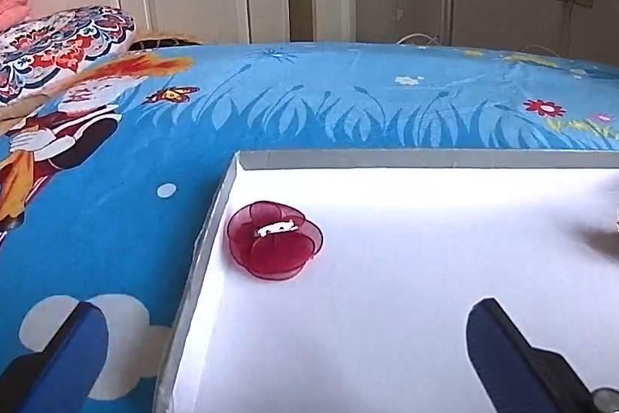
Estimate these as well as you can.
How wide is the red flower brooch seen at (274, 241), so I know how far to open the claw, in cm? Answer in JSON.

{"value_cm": 4.5}

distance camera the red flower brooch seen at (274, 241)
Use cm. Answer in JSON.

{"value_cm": 21.6}

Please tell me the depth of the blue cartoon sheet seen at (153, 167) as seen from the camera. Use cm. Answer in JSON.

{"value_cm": 31.3}

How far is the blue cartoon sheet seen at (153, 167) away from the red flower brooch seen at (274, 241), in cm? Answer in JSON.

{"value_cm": 13.5}

